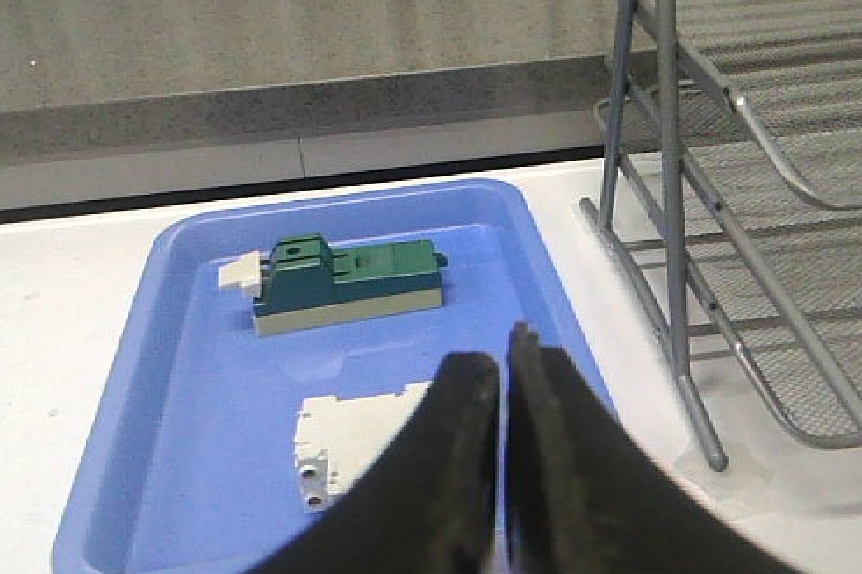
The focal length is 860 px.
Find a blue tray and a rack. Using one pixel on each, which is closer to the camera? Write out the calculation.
Blue tray: pixel (186, 487), depth ≈ 44.0 cm
Rack: pixel (854, 104), depth ≈ 48.8 cm
Depths: 44.0 < 48.8
Closer: blue tray
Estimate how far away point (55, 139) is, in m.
0.668
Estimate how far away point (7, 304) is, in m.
0.598
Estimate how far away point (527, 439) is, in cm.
10.0
